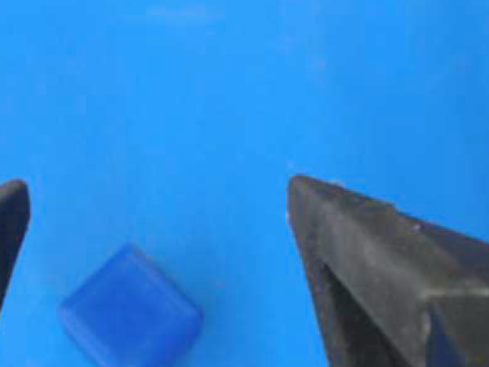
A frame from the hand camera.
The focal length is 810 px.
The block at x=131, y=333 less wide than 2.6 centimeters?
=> No.
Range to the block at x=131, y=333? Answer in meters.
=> 0.277
